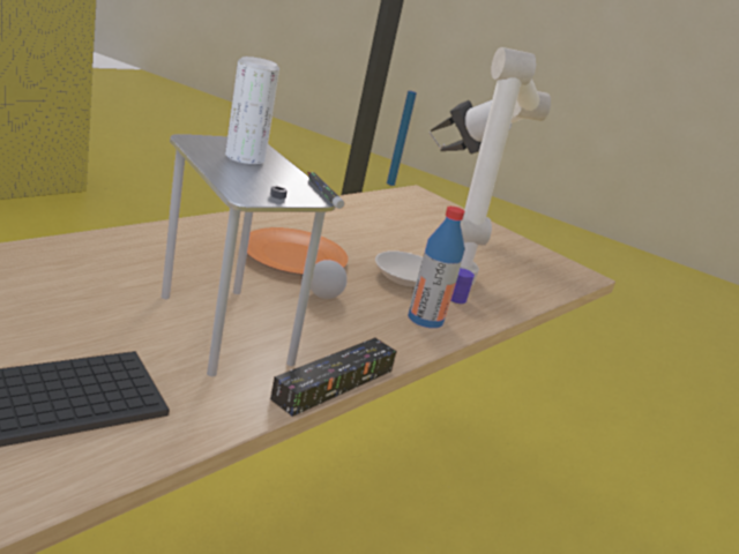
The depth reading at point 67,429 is 81.1 cm.
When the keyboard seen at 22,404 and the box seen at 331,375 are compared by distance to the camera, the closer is the keyboard.
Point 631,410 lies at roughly 263.9 cm from the camera.
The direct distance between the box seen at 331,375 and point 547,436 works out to 159.6 cm.
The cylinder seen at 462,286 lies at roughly 131.6 cm from the camera.
